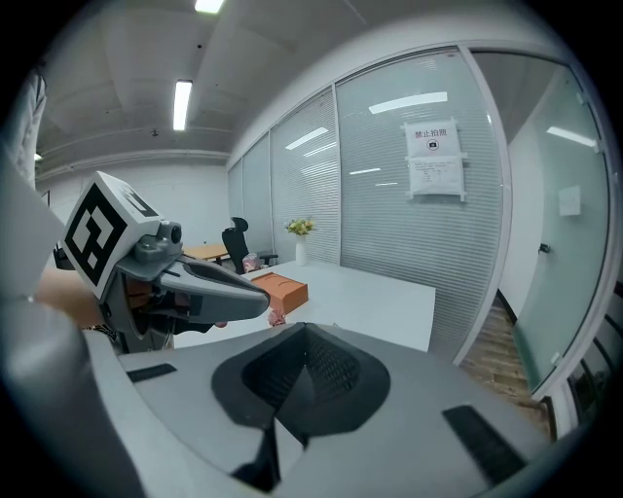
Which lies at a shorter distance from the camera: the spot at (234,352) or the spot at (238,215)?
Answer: The spot at (234,352).
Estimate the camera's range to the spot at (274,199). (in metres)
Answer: Approximately 1.78 m.
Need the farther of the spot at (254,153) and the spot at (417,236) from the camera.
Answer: The spot at (254,153).
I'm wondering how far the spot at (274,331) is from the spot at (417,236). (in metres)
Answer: Approximately 1.00 m.
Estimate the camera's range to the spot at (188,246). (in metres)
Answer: Approximately 2.70 m.
